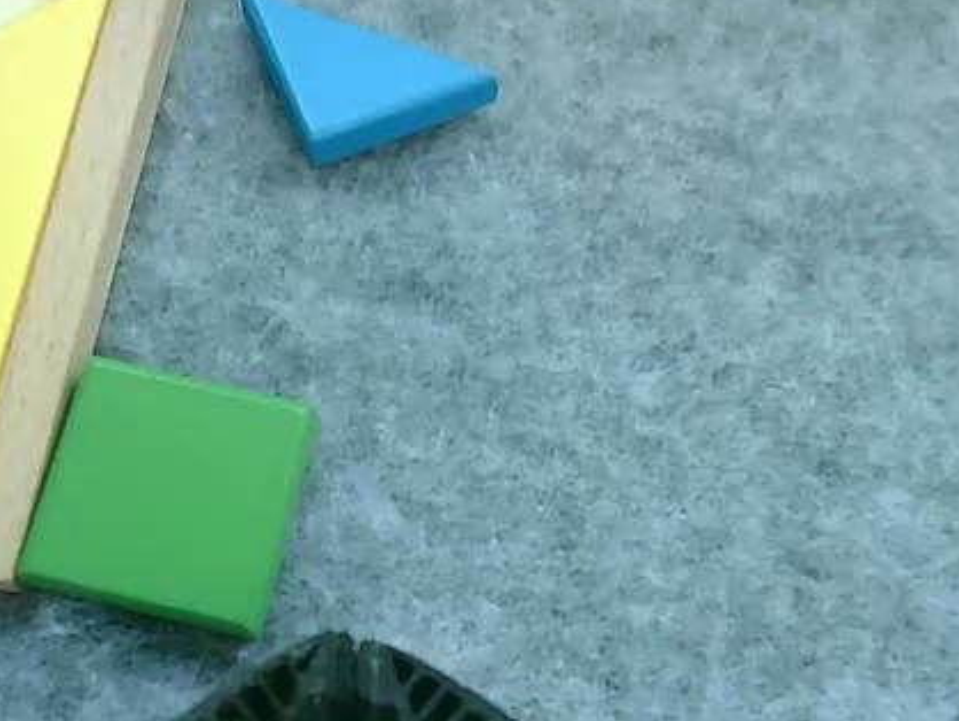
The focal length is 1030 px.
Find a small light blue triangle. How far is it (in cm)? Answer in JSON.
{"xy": [363, 76], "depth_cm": 17.5}
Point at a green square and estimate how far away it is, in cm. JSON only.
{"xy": [170, 490], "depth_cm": 15.1}
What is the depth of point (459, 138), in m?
0.183
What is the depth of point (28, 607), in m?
0.154
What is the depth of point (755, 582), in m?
0.160
